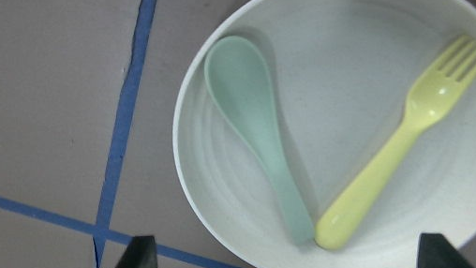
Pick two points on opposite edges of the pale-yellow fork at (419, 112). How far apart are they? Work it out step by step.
True size ≈ 15.7 cm
Edges: (318, 243), (475, 41)
Size in pixels = sqrt((475 - 318)^2 + (243 - 41)^2) = 256 px
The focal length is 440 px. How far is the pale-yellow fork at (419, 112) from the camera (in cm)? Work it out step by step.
Distance from the camera = focal length * true size / size in pixels = 440 * 15.7 / 256 = 27.0 cm
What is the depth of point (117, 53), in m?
0.259
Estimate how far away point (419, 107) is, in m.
0.252
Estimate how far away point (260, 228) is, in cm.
30.6
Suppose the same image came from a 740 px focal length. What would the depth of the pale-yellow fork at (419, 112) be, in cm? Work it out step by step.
Distance from the camera = focal length * true size / size in pixels = 740 * 15.7 / 256 = 45.4 cm
